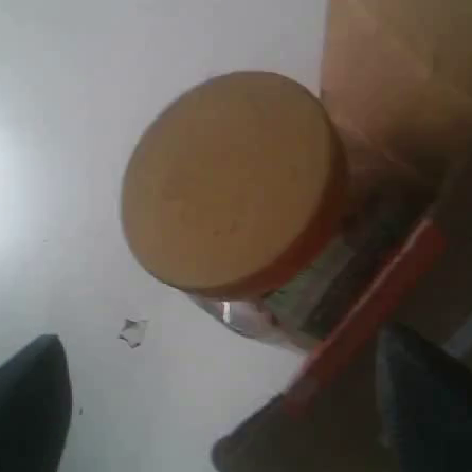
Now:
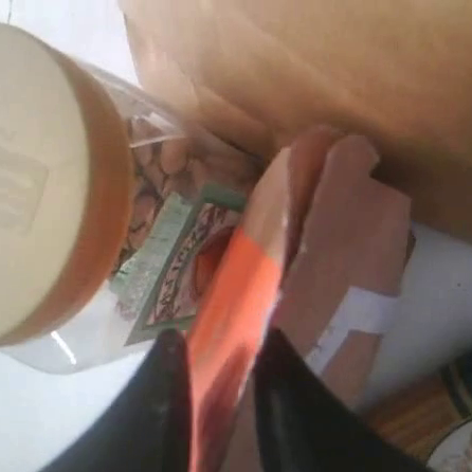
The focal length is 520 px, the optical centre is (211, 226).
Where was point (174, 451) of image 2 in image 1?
on the gripper
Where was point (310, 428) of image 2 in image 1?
on the gripper
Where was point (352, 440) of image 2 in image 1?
on the gripper
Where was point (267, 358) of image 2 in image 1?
on the gripper
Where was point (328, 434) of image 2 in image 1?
on the gripper
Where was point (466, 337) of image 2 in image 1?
out of view
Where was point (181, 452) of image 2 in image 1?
on the gripper
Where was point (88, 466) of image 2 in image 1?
on the gripper
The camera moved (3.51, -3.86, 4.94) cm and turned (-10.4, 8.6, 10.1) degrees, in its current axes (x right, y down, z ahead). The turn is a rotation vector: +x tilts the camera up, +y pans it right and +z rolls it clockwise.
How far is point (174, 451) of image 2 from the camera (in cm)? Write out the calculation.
In image 1: it moves with the camera, so can't triangulate
Estimated depth ≈ 8.6 cm
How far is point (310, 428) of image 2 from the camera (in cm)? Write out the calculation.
In image 1: it moves with the camera, so can't triangulate
Estimated depth ≈ 7.6 cm
